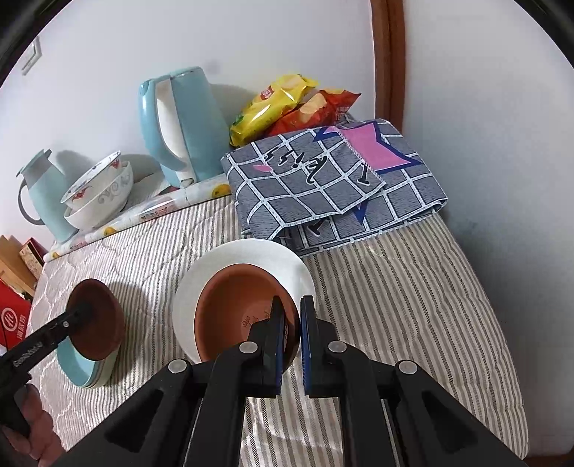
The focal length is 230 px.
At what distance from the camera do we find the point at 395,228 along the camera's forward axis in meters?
0.266

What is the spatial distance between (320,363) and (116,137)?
59.8 centimetres

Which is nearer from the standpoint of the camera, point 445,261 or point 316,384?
point 316,384

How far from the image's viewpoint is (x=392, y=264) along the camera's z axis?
0.778 ft

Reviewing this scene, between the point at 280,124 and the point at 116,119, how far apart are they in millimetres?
386

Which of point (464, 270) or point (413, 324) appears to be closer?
point (413, 324)

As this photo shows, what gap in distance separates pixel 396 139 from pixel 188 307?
339 mm

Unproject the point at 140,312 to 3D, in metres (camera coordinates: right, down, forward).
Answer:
(-0.192, 0.100, 0.240)

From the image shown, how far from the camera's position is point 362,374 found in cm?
6.1

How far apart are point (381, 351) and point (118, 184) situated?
49.0 cm

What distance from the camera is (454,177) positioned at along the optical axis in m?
0.343

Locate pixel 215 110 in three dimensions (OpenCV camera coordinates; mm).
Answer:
(-121, -210, 336)

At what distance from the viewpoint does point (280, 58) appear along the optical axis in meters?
0.372

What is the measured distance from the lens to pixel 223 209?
13.21 inches

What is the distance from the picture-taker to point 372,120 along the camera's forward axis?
1.091ft

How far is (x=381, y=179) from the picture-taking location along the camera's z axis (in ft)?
0.888

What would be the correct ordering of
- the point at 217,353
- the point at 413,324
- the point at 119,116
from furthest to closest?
the point at 119,116
the point at 413,324
the point at 217,353

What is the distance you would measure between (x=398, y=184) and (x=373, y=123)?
0.429 feet

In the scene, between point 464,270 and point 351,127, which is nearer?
point 464,270

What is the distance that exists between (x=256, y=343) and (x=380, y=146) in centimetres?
30.2

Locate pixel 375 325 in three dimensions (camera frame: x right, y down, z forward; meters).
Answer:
(0.085, 0.087, 0.196)

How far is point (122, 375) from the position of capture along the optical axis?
184mm

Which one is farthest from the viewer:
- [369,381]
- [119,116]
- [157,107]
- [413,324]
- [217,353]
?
[119,116]
